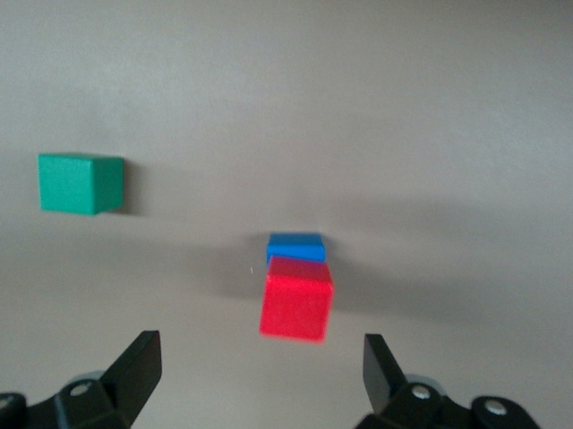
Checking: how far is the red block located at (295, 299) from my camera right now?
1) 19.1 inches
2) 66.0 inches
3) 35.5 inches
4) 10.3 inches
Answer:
4) 10.3 inches
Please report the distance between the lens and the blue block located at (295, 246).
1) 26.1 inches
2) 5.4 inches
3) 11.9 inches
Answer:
3) 11.9 inches
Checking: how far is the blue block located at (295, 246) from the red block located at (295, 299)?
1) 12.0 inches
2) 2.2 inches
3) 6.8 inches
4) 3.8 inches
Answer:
2) 2.2 inches
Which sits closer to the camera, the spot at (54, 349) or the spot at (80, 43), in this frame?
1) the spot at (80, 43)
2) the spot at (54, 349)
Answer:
1) the spot at (80, 43)
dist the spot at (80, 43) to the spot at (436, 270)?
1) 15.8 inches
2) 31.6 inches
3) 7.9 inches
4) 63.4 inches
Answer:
1) 15.8 inches
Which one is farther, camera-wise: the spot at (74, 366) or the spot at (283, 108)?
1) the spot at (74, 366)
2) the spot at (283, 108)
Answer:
1) the spot at (74, 366)
